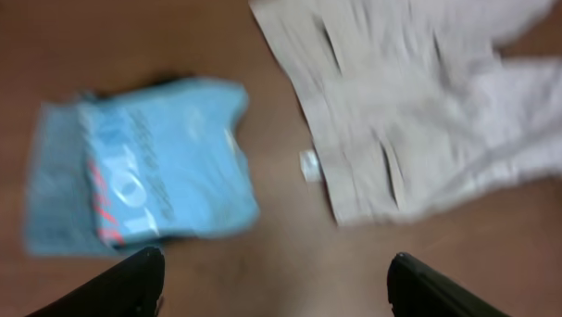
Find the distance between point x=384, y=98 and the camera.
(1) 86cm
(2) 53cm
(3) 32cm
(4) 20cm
2
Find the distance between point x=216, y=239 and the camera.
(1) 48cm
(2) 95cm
1
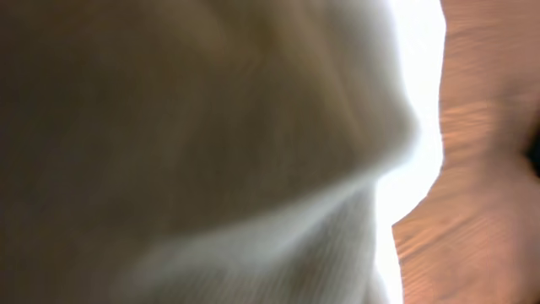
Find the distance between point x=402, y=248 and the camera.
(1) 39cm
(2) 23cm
1
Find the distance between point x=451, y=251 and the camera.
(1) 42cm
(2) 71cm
1
